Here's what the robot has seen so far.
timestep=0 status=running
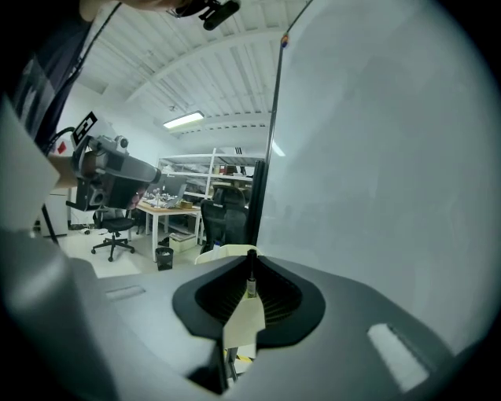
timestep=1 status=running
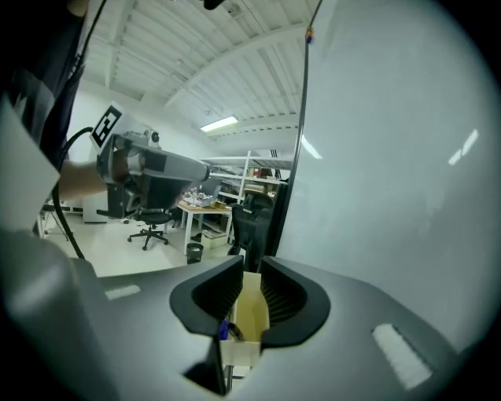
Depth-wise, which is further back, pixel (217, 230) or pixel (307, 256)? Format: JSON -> {"result": "pixel (217, 230)"}
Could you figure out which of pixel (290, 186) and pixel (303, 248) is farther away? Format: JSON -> {"result": "pixel (290, 186)"}
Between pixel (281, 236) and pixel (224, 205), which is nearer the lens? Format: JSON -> {"result": "pixel (281, 236)"}
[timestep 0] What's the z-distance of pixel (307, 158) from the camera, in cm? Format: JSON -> {"result_cm": 14.1}
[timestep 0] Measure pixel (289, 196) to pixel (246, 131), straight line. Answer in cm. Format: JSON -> {"result_cm": 299.0}
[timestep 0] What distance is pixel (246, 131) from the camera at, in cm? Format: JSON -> {"result_cm": 264.5}
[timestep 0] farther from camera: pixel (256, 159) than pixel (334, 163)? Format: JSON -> {"result": true}
